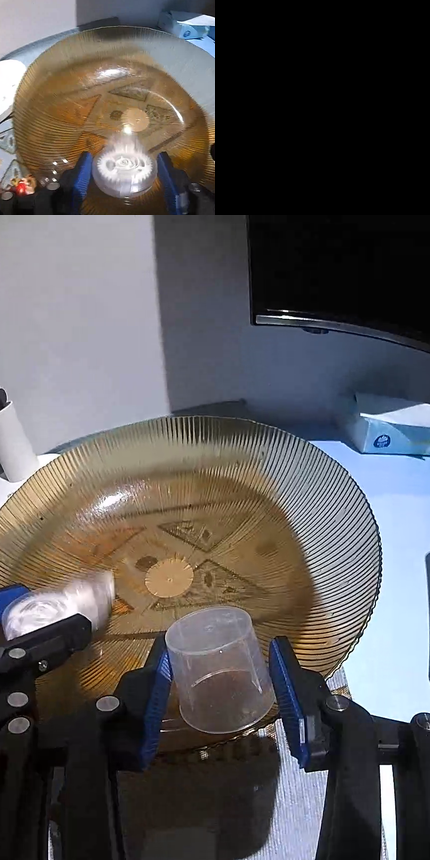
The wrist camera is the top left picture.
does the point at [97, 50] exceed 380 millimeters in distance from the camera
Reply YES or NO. NO
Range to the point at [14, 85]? 230 millimeters.
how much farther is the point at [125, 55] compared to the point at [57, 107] The point at [125, 55] is 64 millimeters farther back.
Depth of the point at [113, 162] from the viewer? I'd say 110 millimeters.
